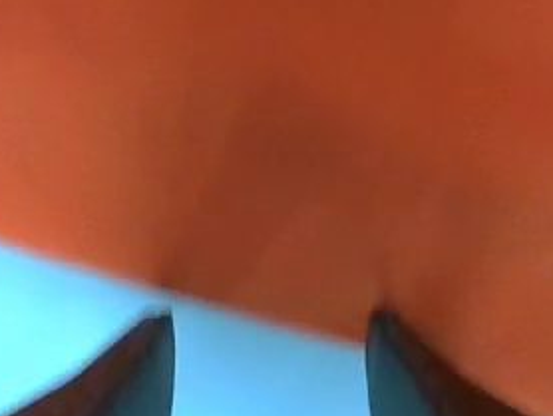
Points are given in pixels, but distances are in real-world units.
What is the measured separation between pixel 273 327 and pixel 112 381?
0.059 meters

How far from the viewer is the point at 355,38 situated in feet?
0.458

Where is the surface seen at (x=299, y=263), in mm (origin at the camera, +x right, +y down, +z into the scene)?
(4, 11, 153)

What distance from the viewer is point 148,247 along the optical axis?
15.6 cm

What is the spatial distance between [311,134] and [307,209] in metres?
0.015

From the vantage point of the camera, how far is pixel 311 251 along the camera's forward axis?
15.2cm

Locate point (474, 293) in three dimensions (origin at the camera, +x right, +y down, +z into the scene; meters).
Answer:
(0.039, 0.016, 0.151)

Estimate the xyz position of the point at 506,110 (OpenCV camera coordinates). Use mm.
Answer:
(41, -18, 141)

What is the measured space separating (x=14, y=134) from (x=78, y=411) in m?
0.075

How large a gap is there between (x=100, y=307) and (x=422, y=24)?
8.6cm

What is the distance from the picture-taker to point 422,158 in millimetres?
145

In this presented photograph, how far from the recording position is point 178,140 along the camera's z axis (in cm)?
14.8

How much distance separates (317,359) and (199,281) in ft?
0.100

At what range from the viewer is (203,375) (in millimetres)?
166

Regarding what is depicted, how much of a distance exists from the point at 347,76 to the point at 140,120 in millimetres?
40

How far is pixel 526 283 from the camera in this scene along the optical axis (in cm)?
15.0

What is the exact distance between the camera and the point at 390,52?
140 mm

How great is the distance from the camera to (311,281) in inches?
6.07
